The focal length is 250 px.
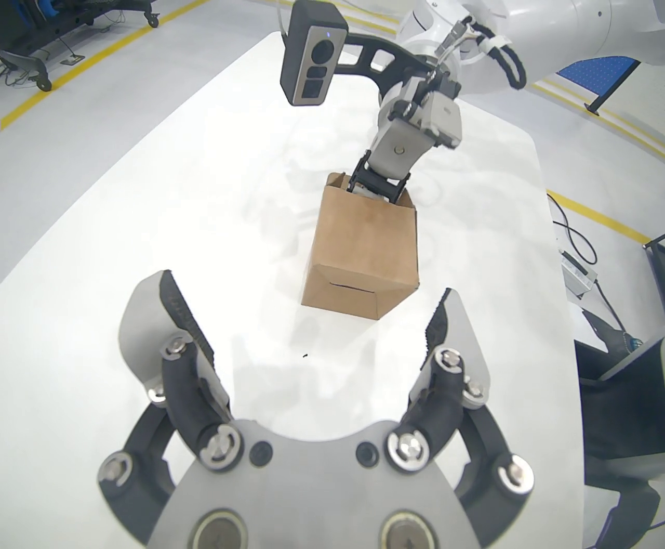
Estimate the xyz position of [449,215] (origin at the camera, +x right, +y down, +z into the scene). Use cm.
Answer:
(18.2, -8.8, 34.1)

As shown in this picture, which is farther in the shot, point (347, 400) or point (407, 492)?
point (347, 400)

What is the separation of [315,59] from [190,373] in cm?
21.9

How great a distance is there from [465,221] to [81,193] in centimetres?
135.1

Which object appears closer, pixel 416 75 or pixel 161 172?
pixel 416 75

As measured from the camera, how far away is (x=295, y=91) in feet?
0.640

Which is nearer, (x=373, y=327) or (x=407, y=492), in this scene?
(x=407, y=492)

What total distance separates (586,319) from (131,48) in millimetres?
2710

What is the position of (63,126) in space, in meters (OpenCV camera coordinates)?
(-1.259, -0.759, 1.111)

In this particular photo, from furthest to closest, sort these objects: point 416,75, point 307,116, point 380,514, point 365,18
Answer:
1. point 365,18
2. point 307,116
3. point 416,75
4. point 380,514

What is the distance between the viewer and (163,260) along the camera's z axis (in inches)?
9.41

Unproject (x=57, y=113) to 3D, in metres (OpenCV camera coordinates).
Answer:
(-1.345, -0.857, 1.145)

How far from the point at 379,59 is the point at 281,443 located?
0.302 metres

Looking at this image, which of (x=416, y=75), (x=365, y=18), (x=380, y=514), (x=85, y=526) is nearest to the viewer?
(x=380, y=514)

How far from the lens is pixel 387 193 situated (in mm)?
234

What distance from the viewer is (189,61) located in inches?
58.60

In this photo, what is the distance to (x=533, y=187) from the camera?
0.416 meters

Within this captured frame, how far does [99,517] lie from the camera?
0.472 ft

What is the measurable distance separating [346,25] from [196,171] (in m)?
0.220

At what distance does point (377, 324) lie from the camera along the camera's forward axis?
249 mm

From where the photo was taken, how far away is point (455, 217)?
1.123 ft

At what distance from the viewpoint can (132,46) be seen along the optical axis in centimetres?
151.0

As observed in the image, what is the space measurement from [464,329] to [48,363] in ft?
0.940
